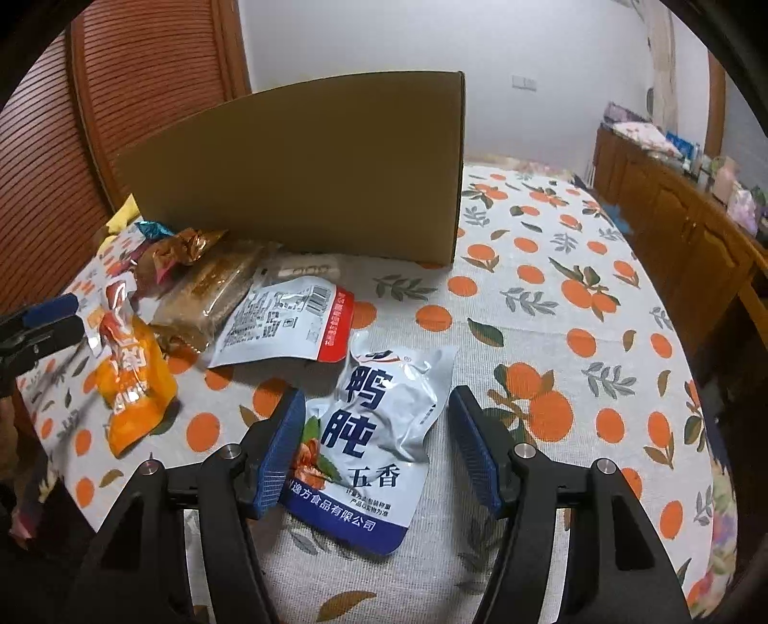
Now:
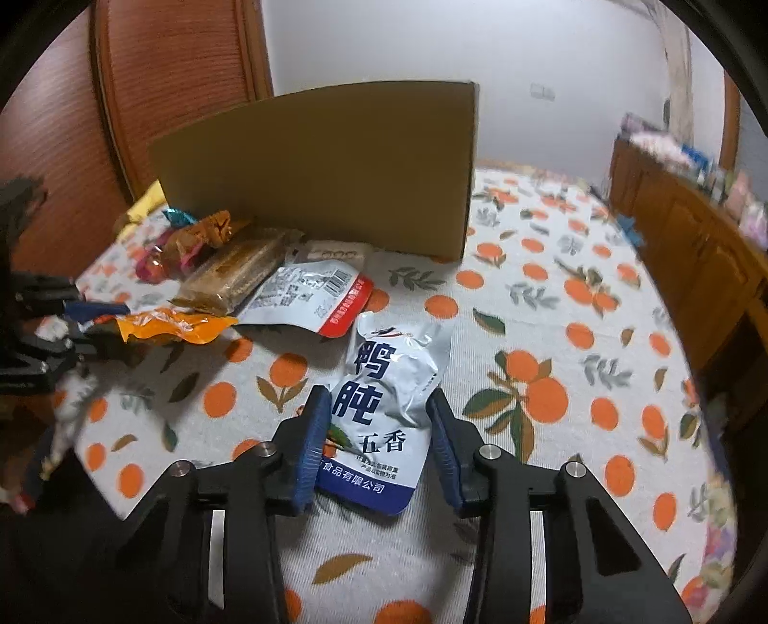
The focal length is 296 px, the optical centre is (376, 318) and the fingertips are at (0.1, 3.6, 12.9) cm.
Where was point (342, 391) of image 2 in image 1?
[332, 420]
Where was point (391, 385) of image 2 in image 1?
[386, 416]
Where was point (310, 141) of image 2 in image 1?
[284, 143]
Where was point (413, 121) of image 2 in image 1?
[395, 116]
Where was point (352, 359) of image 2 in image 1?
[344, 384]
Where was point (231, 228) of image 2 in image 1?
[201, 244]
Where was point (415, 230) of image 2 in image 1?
[402, 235]
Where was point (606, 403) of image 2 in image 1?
[611, 414]
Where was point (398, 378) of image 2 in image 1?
[394, 409]
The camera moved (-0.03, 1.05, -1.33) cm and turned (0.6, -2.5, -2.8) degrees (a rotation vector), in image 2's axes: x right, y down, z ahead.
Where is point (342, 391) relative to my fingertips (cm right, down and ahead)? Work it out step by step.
Same point in image 1: (332, 420)
Lens distortion: too large to triangulate
Estimated depth ≈ 11.7 cm
Right of the camera = (x − centre x) × depth ÷ focal length = (342 − 376) × 11.7 ÷ 296 = -1.3 cm
Down from the camera = (y − centre y) × depth ÷ focal length = (391 − 318) × 11.7 ÷ 296 = 2.9 cm
Offset = (right, down, depth) − fingertips = (-1.3, 2.9, 11.7) − (0.1, 3.6, 12.9) = (-1.4, -0.7, -1.2) cm
Is that point where the fingertips would close? yes
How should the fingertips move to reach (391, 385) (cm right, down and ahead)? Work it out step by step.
Same point in image 1: (386, 416)
Lens distortion: too large to triangulate
Estimated depth ≈ 11.2 cm
Right of the camera = (x − centre x) × depth ÷ focal length = (391 − 376) × 11.2 ÷ 296 = 0.6 cm
Down from the camera = (y − centre y) × depth ÷ focal length = (385 − 318) × 11.2 ÷ 296 = 2.5 cm
Offset = (right, down, depth) − fingertips = (0.6, 2.5, 11.2) − (0.1, 3.6, 12.9) = (0.5, -1.1, -1.7) cm
Is that point where the fingertips would close? maybe
